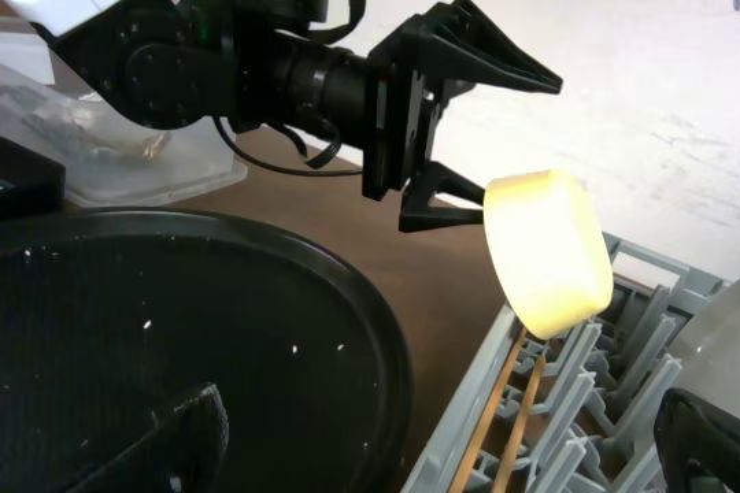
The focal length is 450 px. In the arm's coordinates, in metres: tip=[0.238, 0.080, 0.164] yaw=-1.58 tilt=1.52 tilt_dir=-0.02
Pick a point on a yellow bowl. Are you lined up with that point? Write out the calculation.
Yellow bowl: at (550, 255)
Where the gripper would land if lowered straight down: below the image
Error right in the image: about 0.066 m
Error up in the image: about 0.136 m
Image right, in the arm's axes = (cos(yaw), sin(yaw)) = (cos(-1.58), sin(-1.58)) = (-0.009, -1.000)
Image up, in the arm's axes = (-sin(yaw), cos(yaw)) = (1.000, -0.009)
Move = error right * image right + error up * image up = 0.066 * (-0.009, -1.000) + 0.136 * (1.000, -0.009) = (0.135, -0.067) m
New position = tip + move = (0.238, 0.080) + (0.135, -0.067) = (0.373, 0.013) m
Distance to move = sqrt(0.135^2 + (-0.067)^2) = 0.151 m
Lined up (within 0.02 m)? 0.151 >= 0.02, so no
